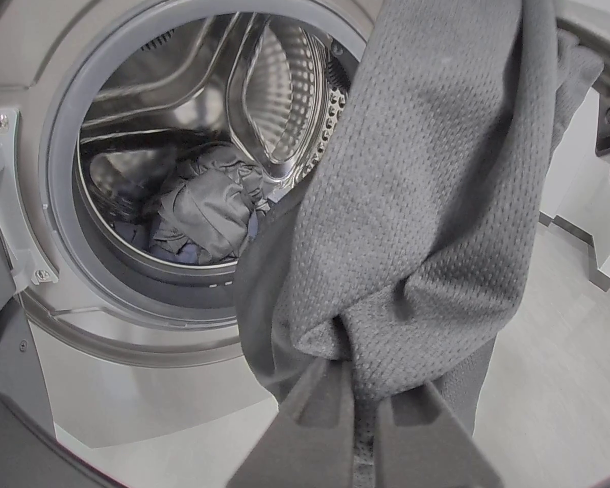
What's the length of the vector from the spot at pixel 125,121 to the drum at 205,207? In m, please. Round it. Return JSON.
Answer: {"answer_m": 0.21}
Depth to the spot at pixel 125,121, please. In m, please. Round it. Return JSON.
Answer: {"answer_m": 0.36}
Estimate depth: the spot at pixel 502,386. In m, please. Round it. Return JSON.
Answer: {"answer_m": 0.59}
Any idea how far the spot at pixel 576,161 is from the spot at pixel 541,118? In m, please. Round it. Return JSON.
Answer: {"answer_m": 2.56}
